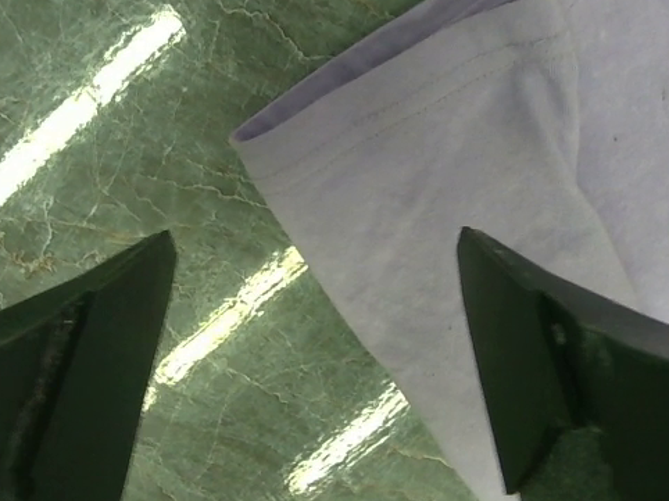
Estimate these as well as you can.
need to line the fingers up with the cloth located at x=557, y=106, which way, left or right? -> right
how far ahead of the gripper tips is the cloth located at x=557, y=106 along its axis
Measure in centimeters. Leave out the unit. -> 5.8
